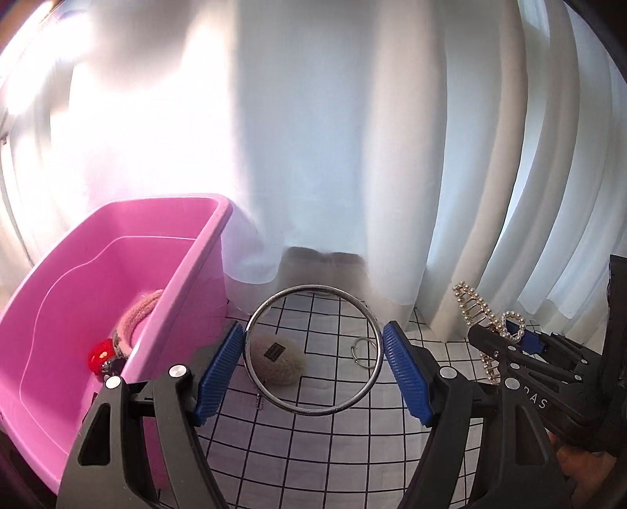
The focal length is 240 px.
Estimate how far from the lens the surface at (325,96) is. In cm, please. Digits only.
22.8
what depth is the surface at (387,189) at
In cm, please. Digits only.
24.2
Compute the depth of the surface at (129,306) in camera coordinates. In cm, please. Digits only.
33.6
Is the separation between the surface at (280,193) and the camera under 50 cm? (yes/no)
yes
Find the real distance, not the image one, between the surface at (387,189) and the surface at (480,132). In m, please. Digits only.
0.144
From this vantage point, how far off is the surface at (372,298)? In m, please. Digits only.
0.379
